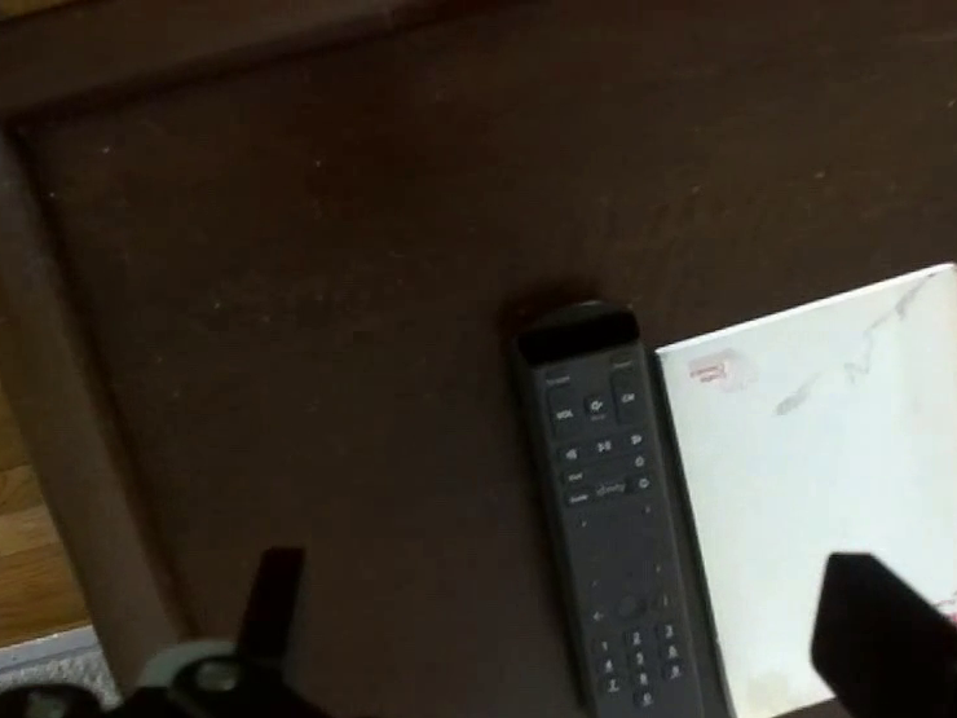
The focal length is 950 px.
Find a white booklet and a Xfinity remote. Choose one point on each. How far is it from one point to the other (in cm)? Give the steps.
White booklet: at (819, 396), depth ~ 40.0 cm
Xfinity remote: at (607, 461), depth ~ 36.8 cm
Difference across the image ~ 10.1 cm
Depth difference = 40.0 - 36.8 = 3.2 cm
Distance = sqrt(difference across the image**2 + depth difference**2) = sqrt(10.1**2 + 3.2**2) = 10.6 cm
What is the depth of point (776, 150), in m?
0.37
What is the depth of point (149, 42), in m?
0.34
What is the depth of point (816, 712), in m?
0.45
